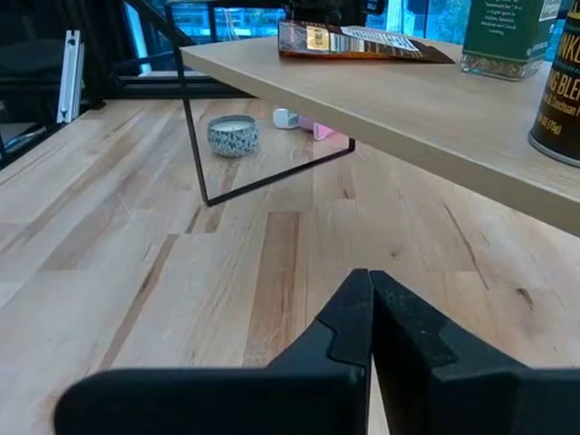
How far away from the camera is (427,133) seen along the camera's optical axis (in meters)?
0.168

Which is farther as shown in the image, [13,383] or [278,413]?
[13,383]

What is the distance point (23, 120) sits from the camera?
727mm

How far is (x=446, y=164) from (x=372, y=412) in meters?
0.144

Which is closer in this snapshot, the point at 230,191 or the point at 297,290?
the point at 297,290

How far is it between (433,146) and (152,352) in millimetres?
212

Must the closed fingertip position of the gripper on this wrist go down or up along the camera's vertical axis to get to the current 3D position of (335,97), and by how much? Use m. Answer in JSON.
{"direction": "up", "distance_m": 0.085}

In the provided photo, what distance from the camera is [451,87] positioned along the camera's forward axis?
0.228 meters

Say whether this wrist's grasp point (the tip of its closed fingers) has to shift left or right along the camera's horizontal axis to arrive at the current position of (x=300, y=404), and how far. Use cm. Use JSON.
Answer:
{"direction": "left", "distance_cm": 2.2}

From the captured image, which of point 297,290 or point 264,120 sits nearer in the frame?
point 297,290

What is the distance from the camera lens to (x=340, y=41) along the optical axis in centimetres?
28.7

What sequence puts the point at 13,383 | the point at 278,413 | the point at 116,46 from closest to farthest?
1. the point at 278,413
2. the point at 13,383
3. the point at 116,46

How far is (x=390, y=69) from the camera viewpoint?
10.46 inches

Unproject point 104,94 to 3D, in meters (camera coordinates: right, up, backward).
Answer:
(-0.310, 0.207, -0.698)

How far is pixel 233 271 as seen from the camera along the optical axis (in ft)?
1.049

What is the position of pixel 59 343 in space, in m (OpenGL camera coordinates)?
(-0.148, -0.082, -0.271)

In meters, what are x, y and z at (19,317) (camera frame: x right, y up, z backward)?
(-0.186, -0.069, -0.293)

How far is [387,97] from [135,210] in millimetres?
284

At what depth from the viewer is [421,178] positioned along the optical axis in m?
0.429

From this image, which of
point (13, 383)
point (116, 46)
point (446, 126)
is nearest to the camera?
point (446, 126)

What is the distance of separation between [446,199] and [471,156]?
259mm

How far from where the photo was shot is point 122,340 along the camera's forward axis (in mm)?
270

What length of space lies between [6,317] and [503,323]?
34.6 cm

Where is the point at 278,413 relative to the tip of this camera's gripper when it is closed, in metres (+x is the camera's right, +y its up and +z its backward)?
(-0.024, 0.001, 0.072)

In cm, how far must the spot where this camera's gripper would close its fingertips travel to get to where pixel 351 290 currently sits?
2.0

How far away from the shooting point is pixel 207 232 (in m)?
0.364

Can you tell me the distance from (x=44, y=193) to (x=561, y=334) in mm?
490
